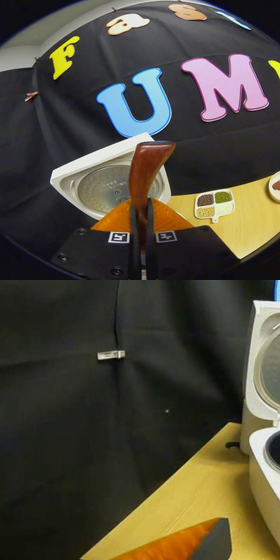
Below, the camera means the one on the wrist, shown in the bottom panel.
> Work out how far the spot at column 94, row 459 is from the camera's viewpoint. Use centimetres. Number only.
99.4
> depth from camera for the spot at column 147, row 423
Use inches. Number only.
40.5
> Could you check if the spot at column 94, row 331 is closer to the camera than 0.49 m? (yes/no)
no
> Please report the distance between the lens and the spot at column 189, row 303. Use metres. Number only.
0.797
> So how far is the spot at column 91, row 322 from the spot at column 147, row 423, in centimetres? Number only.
43.5
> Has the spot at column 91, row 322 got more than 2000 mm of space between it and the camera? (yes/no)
no
